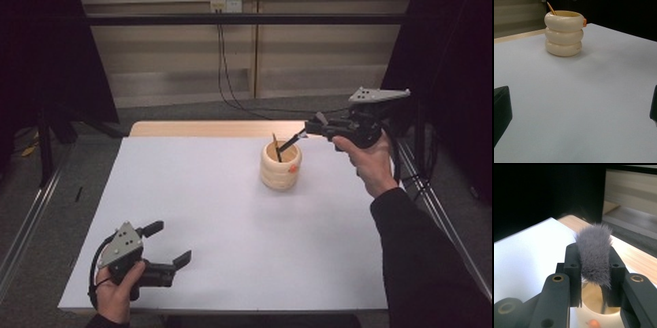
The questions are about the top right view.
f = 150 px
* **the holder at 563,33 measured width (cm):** 10
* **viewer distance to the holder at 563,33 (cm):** 35
